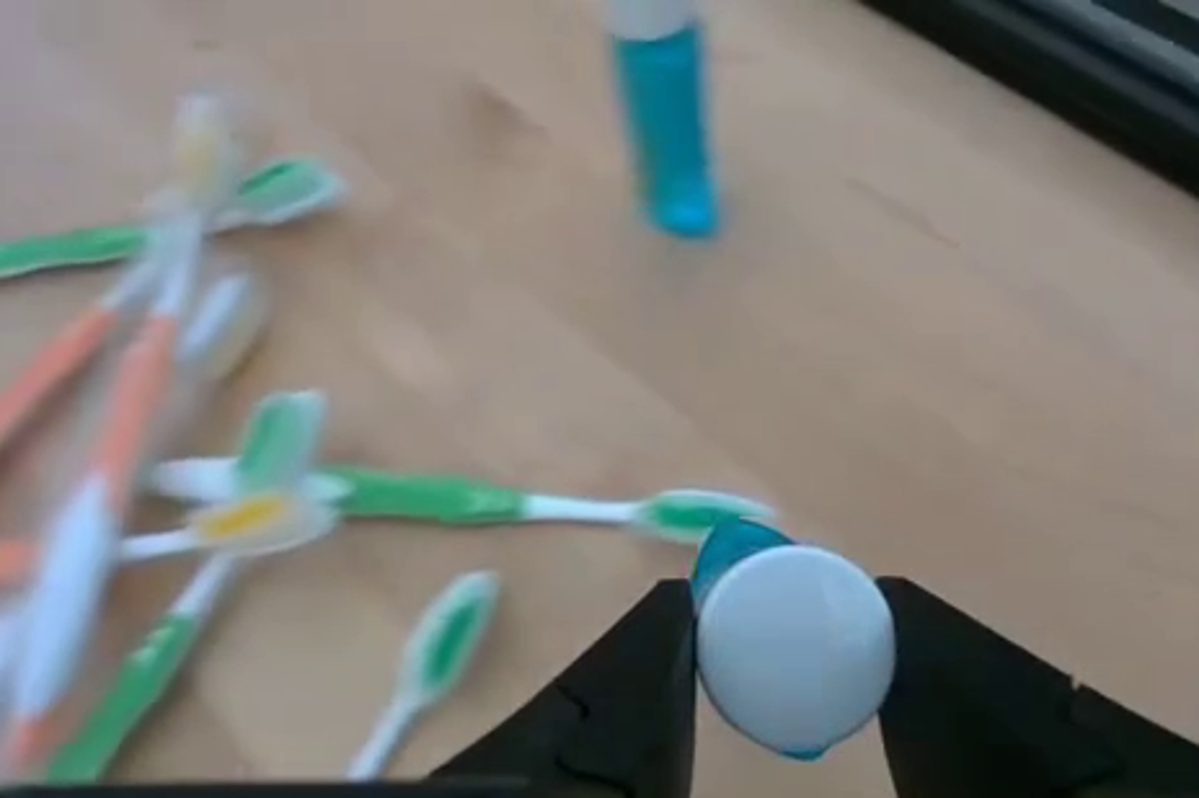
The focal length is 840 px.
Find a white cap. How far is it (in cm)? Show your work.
Position in the image: (792, 615)
Edges: (741, 564), (853, 732)
Span in pixels = √((853 - 741)² + (732 - 564)²) = 202 px
Physical span ≈ 2.2 cm
Depth = focal length × physical span / span in pixels = 840 × 2.2 / 202 = 9.1 cm
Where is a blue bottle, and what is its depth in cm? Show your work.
Position in the image: (665, 140)
Edges: (626, 122), (703, 114)
Span in pixels = √((703 - 626)² + (122 - 114)²) = 77 px
Physical span ≈ 2.1 cm
Depth = focal length × physical span / span in pixels = 840 × 2.1 / 77 = 22.9 cm
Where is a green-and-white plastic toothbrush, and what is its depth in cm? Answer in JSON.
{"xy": [443, 499], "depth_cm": 22.7}
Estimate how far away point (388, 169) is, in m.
0.281
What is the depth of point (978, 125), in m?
0.271
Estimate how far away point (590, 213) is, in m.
0.268
